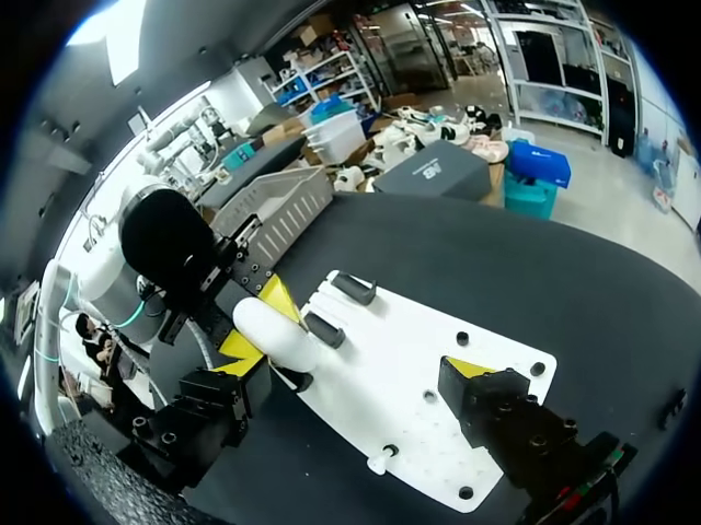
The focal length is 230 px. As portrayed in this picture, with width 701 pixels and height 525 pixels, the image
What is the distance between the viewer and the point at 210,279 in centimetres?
16.3

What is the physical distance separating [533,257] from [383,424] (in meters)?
0.24

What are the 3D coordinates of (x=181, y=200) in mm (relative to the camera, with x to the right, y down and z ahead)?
(-130, -55, 130)

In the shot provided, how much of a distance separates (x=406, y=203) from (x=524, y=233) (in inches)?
7.70

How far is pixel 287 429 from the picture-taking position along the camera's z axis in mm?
215

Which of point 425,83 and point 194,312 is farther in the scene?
point 425,83

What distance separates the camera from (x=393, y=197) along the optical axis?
0.40 metres

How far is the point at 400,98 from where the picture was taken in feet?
7.11

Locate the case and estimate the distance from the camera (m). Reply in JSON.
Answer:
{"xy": [274, 328], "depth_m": 0.113}

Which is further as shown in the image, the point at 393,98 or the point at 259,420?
the point at 393,98

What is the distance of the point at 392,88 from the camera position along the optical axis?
268.5 cm

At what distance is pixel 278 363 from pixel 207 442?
0.07m

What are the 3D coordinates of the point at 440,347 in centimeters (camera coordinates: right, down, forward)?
(8.1, 6.9, 20.1)

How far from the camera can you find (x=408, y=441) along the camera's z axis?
159 mm

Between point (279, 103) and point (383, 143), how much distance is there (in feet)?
13.56

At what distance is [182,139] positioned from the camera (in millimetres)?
1329

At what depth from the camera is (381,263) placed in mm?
310
